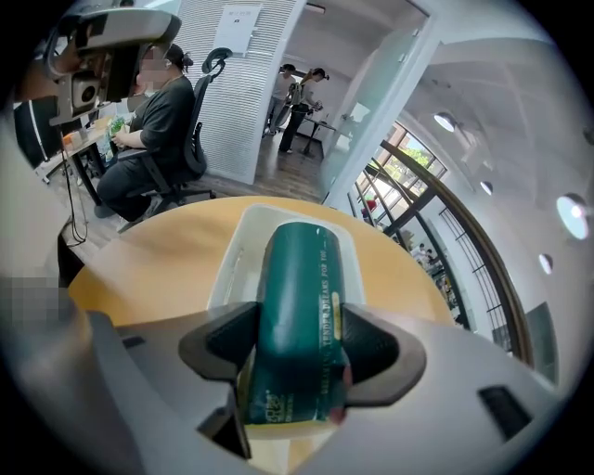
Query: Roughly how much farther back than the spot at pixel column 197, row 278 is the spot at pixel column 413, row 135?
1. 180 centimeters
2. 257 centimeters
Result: 2
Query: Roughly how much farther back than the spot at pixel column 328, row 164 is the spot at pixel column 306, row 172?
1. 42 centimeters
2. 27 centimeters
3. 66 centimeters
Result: 1
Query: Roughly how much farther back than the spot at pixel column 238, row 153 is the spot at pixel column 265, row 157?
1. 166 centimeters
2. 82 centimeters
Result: 2
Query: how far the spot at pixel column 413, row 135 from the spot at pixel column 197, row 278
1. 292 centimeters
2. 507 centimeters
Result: 2
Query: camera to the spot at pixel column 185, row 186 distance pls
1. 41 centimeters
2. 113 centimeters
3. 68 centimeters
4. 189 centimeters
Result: 2
